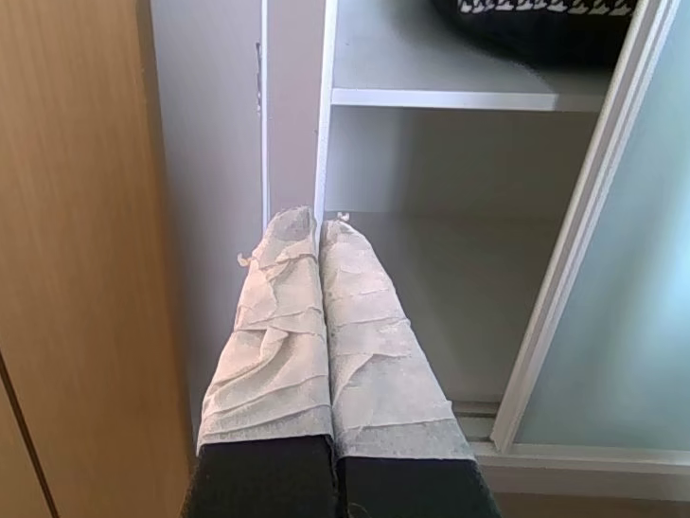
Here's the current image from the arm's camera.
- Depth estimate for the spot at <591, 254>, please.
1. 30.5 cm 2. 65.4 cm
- 2
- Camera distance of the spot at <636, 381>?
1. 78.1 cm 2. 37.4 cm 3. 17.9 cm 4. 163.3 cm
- 1
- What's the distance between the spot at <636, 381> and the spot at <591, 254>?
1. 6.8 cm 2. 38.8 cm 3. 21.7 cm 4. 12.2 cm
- 3
